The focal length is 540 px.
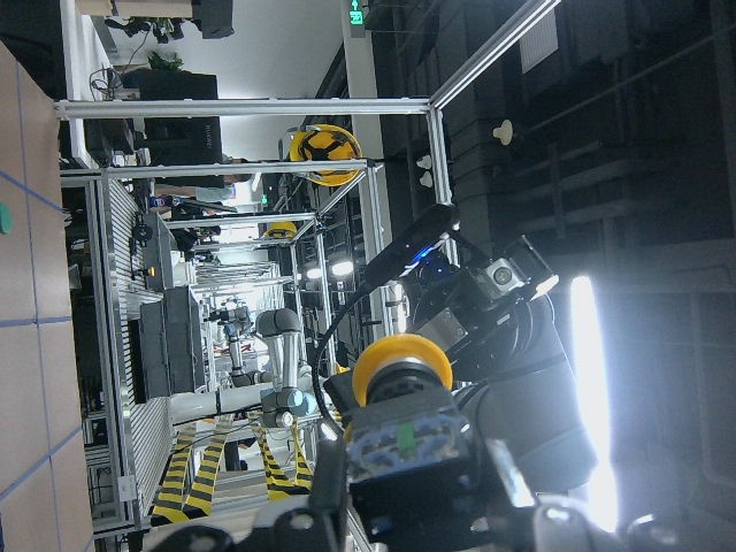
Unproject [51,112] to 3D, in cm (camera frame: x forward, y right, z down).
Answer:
(114.6, -69.7, -34.8)

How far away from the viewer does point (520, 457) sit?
470 mm

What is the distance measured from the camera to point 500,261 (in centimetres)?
31.5

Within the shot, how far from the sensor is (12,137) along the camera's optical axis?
0.918 metres

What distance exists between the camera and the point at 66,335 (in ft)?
3.577

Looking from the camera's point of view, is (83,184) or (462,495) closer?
(462,495)

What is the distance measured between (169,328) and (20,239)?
42.57 inches

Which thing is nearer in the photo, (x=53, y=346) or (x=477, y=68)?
(x=53, y=346)

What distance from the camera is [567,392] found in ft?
1.532

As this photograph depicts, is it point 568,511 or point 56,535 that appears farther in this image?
point 56,535

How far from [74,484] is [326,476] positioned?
1107 mm

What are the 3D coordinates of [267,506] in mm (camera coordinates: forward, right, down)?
(125, -25, 54)

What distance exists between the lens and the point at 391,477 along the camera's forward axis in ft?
0.473

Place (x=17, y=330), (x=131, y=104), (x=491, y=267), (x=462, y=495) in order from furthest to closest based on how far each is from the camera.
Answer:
1. (x=131, y=104)
2. (x=17, y=330)
3. (x=491, y=267)
4. (x=462, y=495)

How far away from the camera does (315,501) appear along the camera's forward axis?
12.5cm

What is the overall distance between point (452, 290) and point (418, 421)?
19.3cm

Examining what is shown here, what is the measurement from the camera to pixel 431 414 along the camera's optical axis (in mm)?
162

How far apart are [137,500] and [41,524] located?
91.4 cm

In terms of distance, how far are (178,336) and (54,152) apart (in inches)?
36.95

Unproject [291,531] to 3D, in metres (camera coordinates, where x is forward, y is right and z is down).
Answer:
(0.113, -0.018, 0.054)

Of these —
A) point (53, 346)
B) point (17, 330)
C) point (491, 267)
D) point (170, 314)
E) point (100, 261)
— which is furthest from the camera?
point (170, 314)

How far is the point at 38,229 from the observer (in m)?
0.991
